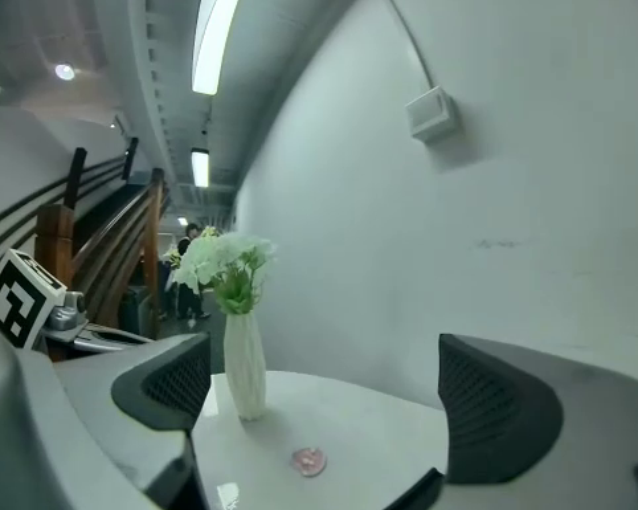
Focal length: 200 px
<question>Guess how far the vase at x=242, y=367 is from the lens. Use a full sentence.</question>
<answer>The vase at x=242, y=367 sits 31.4 cm from the camera.</answer>
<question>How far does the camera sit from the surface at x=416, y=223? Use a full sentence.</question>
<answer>From the lens, the surface at x=416, y=223 is about 41.3 cm away.</answer>
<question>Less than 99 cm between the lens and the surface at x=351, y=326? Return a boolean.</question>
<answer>True</answer>
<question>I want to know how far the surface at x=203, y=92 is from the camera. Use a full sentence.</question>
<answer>The distance between the lens and the surface at x=203, y=92 is 116.0 cm.</answer>
